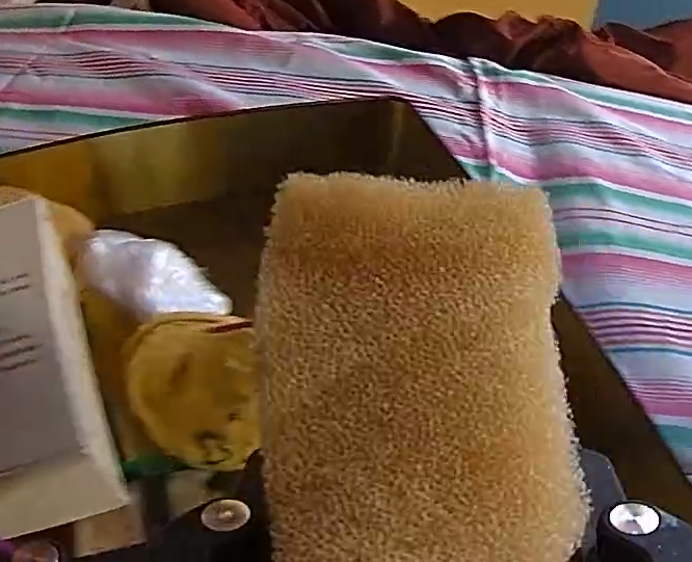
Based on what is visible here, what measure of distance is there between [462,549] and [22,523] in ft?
0.547

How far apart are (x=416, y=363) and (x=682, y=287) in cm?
31.0

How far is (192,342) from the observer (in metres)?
0.218

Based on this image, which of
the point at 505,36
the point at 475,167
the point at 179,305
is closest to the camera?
the point at 179,305

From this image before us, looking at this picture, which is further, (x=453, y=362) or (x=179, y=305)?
(x=179, y=305)

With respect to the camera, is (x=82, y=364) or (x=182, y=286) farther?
(x=182, y=286)

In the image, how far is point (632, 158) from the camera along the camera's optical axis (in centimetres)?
41.9

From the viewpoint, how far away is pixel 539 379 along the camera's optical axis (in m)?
0.082

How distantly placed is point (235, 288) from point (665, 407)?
21.3cm

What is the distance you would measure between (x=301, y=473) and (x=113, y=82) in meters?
0.420

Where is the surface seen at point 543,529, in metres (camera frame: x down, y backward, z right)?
(0.032, -0.074, 0.024)

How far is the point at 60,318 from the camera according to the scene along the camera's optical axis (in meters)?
0.183

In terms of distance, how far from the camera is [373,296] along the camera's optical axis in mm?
85

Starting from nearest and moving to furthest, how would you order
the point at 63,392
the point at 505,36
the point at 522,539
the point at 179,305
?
1. the point at 522,539
2. the point at 63,392
3. the point at 179,305
4. the point at 505,36

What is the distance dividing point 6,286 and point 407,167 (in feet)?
0.742

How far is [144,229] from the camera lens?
12.89 inches

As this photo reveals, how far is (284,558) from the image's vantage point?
0.074 metres

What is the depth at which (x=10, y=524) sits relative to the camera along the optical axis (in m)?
0.176

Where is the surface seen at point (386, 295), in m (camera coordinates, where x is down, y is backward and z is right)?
(0.002, -0.085, 0.005)

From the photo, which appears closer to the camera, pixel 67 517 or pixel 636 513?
pixel 636 513

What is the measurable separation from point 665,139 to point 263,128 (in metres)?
0.319

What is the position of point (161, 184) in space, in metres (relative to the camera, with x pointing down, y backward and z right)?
(-0.050, -0.331, -0.100)

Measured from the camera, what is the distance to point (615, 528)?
0.077 metres
